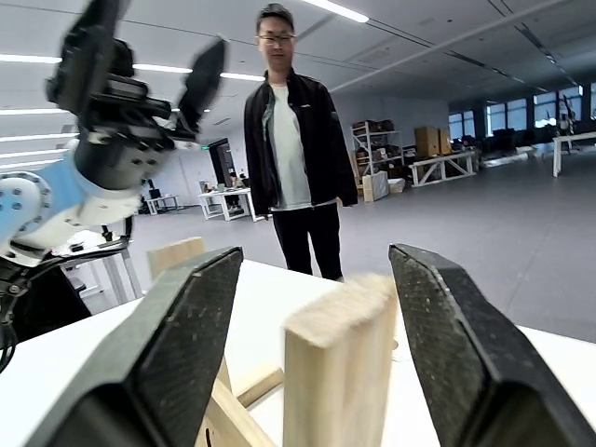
The range from the camera to the spot at pixel [413, 341] is 8.4 cm.
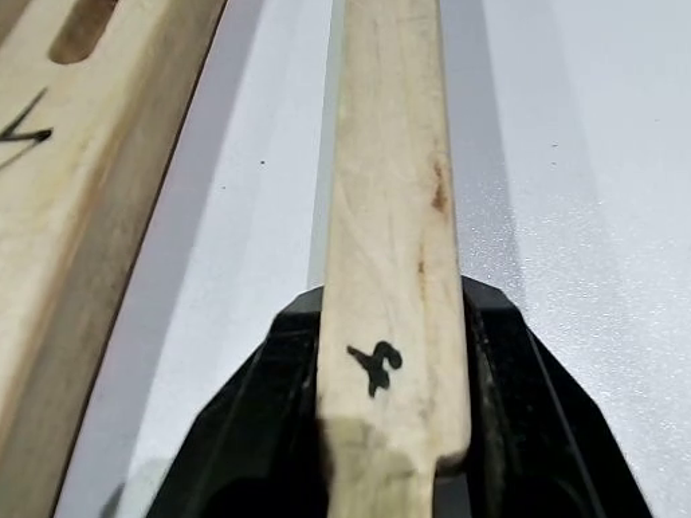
The range from the camera to the spot at pixel [456, 454] is 5.9 cm.
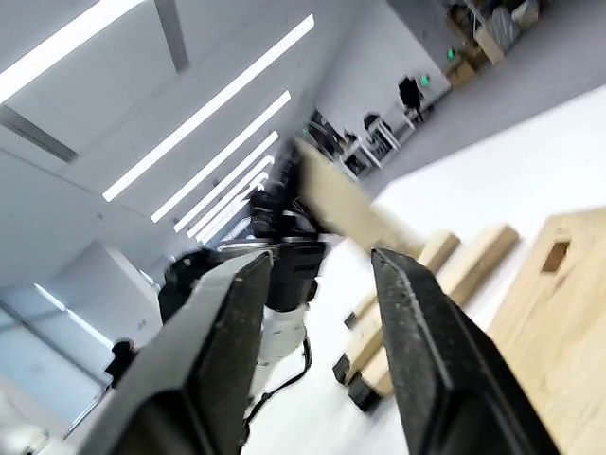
The range from the camera to the spot at pixel [260, 255] is 9.0 cm.
